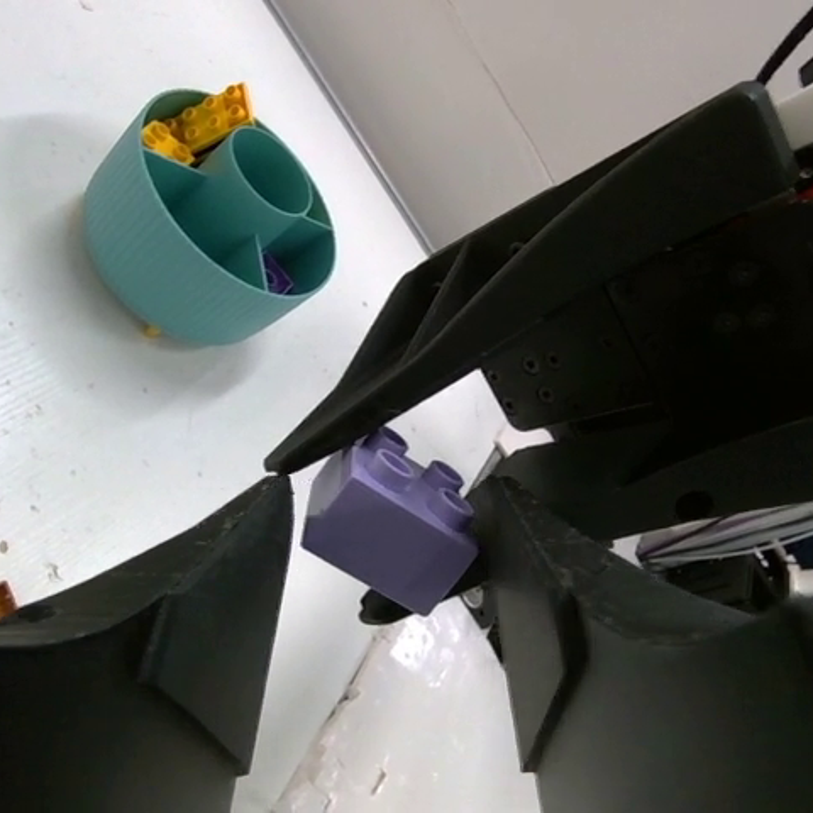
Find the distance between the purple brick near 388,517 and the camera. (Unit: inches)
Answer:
5.3 in
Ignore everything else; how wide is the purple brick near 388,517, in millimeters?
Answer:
39 mm
